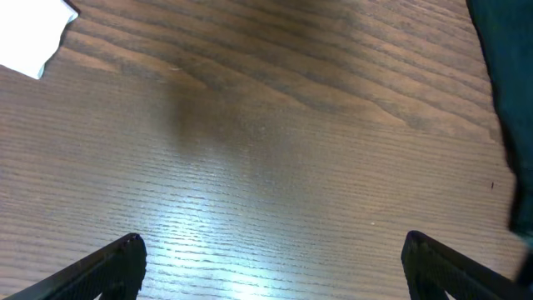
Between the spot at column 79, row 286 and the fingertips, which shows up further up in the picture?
the fingertips
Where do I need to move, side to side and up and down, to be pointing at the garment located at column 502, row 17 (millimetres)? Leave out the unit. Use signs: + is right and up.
(+194, +73)
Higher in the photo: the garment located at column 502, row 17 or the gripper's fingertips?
the garment located at column 502, row 17
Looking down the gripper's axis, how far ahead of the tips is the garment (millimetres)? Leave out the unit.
177
